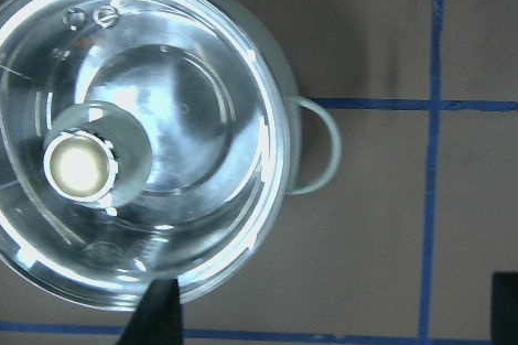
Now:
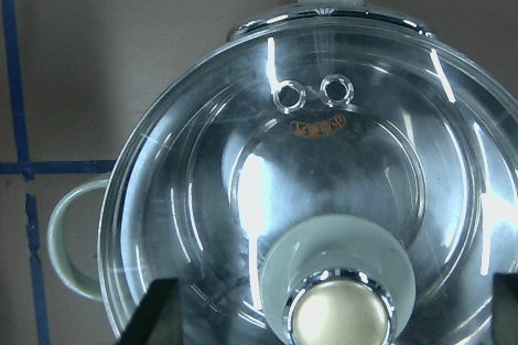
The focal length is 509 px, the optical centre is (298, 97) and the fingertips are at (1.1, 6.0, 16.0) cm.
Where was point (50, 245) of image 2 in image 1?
out of view
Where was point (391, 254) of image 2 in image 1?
[134, 131]
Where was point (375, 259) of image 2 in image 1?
[120, 133]
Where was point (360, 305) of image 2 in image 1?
[97, 158]
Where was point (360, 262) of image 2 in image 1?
[109, 133]
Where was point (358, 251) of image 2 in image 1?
[111, 126]
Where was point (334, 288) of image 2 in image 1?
[85, 142]
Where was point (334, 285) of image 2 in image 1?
[85, 140]
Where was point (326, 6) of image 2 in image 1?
out of view
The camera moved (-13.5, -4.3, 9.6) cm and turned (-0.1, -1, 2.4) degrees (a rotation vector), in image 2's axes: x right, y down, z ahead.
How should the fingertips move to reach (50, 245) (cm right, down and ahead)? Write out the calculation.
In image 1: out of view, so can't triangulate
Estimated depth ≈ 28.0 cm
Right of the camera = (x − centre x) × depth ÷ focal length = (50 − 298) × 28.0 ÷ 509 = -13.6 cm
Down from the camera = (y − centre y) × depth ÷ focal length = (245 − 97) × 28.0 ÷ 509 = 8.1 cm
Offset = (right, down, depth) − fingertips = (-13.6, 8.1, 28.0) − (1.1, 6.0, 16.0) = (-14.7, 2.1, 12.0) cm
Between the fingers? no
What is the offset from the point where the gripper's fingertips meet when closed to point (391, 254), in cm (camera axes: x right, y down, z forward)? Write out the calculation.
In image 1: (134, 131)
Lens distortion: small
Corrected for the turn = (134, 131) rotated by (0.1, 1, -2.4) degrees = (145, 137)
Parallax in x = 145 − 391 = -246 px
Pixels from centre = 145 − 298 = -153 px
Depth = (focal length × move right − pixels from centre × move ahead) ÷ parallax = (509 × (-13.5) − (-153) × 9.6) ÷ (-246) = (-6871.5 − (-1468.8)) ÷ (-246) = -5402.7 ÷ (-246) = 22.0 cm
Right of the camera = (x − centre x) × depth ÷ focal length = (391 − 298) × 22.0 ÷ 509 = 4.0 cm
Down from the camera = (y − centre y) × depth ÷ focal length = (254 − 97) × 22.0 ÷ 509 = 6.8 cm
Offset = (right, down, depth) − fingertips = (4.0, 6.8, 22.0) − (1.1, 6.0, 16.0) = (2.9, 0.8, 6.0) cm
Between the fingers? no
